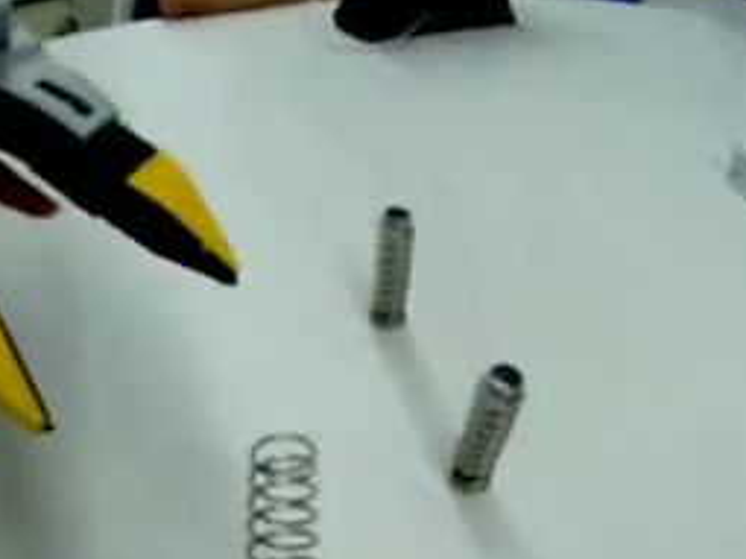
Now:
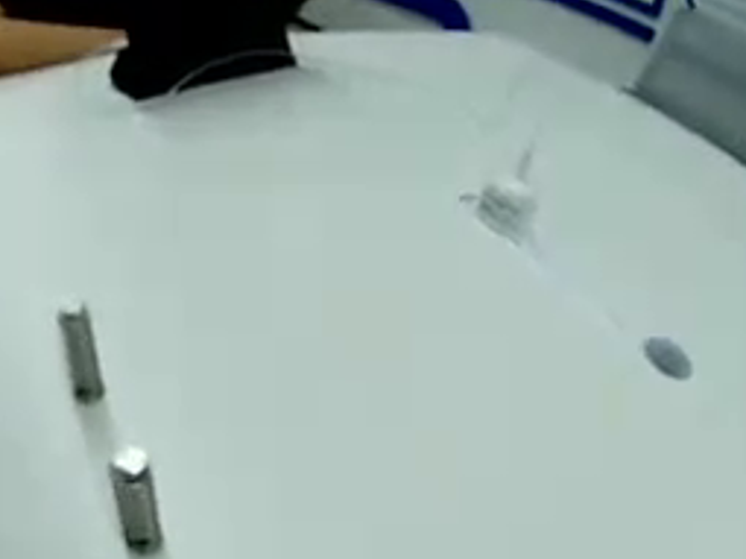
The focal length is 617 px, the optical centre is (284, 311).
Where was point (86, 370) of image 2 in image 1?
[394, 288]
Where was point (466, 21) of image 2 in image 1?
[643, 2]
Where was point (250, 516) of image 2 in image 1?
[574, 464]
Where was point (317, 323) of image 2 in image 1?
[606, 270]
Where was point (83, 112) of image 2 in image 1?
[310, 52]
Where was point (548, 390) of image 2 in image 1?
out of view
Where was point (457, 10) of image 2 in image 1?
out of view
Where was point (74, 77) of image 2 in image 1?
[295, 18]
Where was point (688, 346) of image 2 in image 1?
out of view
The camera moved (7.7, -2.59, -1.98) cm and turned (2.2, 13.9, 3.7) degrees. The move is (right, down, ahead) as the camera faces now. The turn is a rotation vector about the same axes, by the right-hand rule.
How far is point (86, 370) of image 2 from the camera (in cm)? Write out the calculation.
In image 1: (394, 288)
Lens distortion: too large to triangulate
Depth ≈ 28.4 cm
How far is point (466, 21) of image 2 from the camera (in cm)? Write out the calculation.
In image 1: (643, 2)
Lens distortion: too large to triangulate
Depth ≈ 250.2 cm
